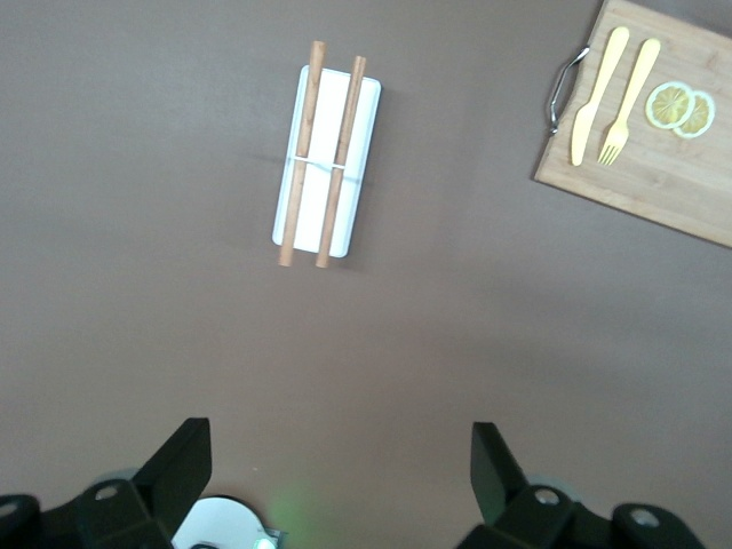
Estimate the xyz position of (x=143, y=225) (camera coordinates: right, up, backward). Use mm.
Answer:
(-318, 75, -620)

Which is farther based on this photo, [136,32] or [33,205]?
[33,205]

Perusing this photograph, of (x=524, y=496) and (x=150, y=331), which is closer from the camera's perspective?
(x=524, y=496)

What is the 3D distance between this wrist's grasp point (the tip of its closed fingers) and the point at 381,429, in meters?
0.56

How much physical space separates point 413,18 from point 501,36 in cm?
11.6

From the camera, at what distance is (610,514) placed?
724mm

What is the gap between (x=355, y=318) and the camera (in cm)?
65.2

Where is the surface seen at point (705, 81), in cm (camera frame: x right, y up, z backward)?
(43.5, 25.7, -57.1)

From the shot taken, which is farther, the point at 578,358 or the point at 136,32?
the point at 578,358

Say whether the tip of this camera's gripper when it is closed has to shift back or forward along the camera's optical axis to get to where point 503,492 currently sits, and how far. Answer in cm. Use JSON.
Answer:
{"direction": "back", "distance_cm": 5.0}

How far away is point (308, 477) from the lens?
70.9 centimetres

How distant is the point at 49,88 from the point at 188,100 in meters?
0.18

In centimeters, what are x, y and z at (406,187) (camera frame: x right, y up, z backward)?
(5.1, 12.7, -61.1)

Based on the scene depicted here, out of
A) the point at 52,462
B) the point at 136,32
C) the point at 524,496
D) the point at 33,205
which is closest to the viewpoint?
the point at 524,496

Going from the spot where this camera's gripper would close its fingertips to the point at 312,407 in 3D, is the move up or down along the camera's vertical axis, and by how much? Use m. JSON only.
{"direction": "down", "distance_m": 0.135}

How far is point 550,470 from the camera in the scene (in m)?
0.71

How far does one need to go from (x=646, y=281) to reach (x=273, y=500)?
26.31 inches

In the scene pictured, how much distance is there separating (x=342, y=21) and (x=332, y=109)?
11.0 centimetres

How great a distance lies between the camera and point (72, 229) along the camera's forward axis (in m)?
0.62

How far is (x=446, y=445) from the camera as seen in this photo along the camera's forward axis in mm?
697

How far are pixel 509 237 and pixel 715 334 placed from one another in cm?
35.2

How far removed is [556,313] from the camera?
2.138 ft

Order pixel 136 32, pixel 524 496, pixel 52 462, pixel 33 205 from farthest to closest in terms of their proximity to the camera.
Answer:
pixel 52 462 → pixel 33 205 → pixel 136 32 → pixel 524 496

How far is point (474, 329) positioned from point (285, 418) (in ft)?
1.05

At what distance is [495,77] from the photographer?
581 mm

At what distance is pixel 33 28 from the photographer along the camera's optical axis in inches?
22.22

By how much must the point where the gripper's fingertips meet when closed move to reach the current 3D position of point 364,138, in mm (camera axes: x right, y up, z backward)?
(3, 247, -419)
